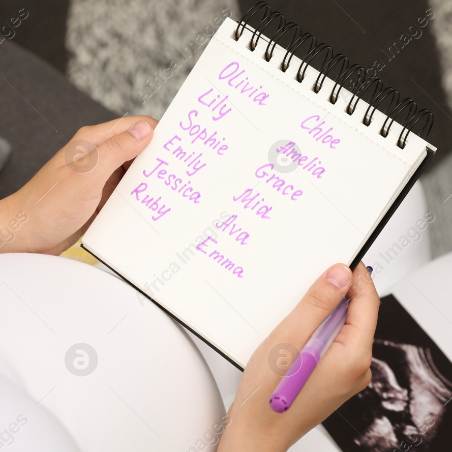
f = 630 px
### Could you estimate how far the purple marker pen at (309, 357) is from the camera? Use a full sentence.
Looking through the camera, the purple marker pen at (309, 357) is about 38.2 cm away.

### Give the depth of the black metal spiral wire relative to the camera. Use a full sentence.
The black metal spiral wire has a depth from the camera of 39.2 cm.

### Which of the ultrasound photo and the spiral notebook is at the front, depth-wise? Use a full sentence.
Weighing the ultrasound photo against the spiral notebook for camera distance, the nearer is the spiral notebook.

